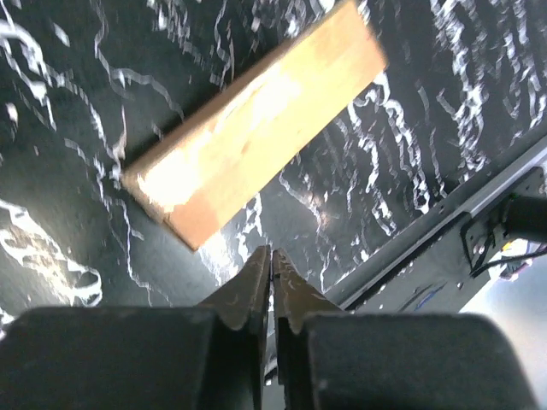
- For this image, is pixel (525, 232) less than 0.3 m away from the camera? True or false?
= False.
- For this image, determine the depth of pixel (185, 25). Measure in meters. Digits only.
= 0.251
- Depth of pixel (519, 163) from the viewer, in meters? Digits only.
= 0.487
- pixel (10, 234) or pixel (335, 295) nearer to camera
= pixel (10, 234)
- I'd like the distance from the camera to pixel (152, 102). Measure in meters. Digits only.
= 0.248
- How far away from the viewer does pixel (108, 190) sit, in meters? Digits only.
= 0.241
